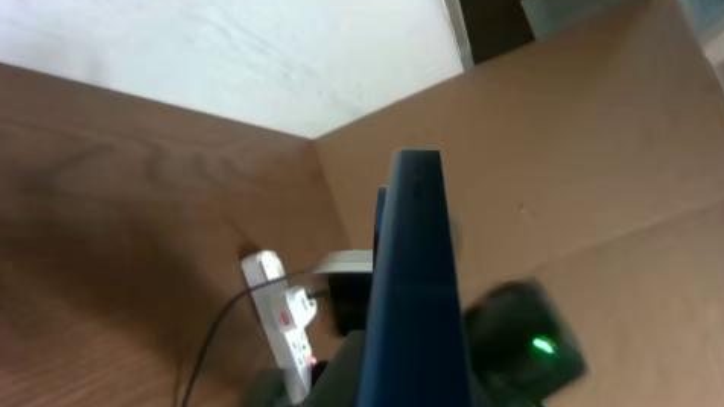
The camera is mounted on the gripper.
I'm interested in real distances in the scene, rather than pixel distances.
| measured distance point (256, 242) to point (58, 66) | 328 millimeters. |
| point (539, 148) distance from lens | 915 millimeters. |
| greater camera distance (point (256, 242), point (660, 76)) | Point (660, 76). |
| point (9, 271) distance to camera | 374 millimeters. |
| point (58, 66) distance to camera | 464 millimeters. |
